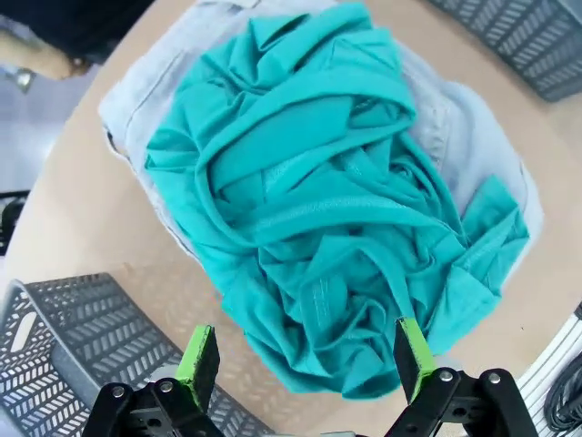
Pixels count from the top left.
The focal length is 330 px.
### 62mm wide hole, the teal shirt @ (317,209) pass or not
no

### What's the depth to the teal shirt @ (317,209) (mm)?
156

